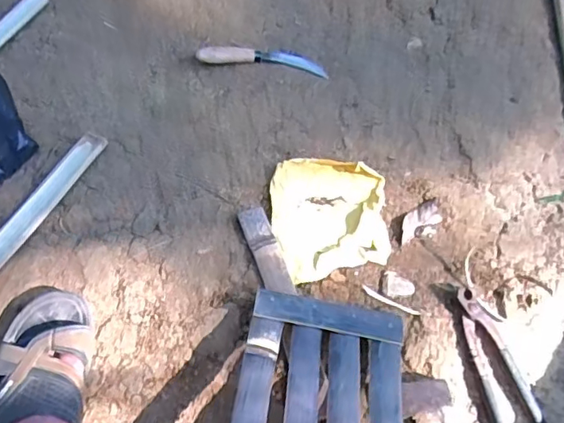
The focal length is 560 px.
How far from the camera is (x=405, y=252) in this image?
2.450ft

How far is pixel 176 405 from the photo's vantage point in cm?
64.0

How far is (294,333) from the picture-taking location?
2.121ft

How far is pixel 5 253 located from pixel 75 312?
0.441 feet

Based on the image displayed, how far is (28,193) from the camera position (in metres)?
0.76

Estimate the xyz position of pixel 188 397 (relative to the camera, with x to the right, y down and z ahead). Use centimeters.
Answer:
(-10.8, 21.6, 64.4)

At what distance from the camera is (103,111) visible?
83.6 centimetres

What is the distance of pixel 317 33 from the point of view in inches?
36.15

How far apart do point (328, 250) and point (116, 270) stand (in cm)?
27.0

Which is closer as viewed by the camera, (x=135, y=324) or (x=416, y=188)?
(x=135, y=324)

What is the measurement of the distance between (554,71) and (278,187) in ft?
1.59

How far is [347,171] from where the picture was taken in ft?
2.58

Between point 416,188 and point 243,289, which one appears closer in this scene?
point 243,289

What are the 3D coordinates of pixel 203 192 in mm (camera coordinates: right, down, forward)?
(-109, -27, 772)

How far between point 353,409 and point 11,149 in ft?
1.80

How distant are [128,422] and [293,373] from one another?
199 mm

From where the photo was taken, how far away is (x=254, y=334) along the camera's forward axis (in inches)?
25.06

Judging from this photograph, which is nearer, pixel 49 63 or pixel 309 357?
pixel 309 357

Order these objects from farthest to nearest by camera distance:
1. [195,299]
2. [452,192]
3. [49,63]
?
[49,63]
[452,192]
[195,299]

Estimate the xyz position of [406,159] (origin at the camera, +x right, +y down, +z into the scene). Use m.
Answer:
(0.178, -0.074, 0.807)

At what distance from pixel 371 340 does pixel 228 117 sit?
1.259 ft

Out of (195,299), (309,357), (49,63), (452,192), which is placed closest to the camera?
(309,357)

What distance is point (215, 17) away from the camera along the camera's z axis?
0.92 metres
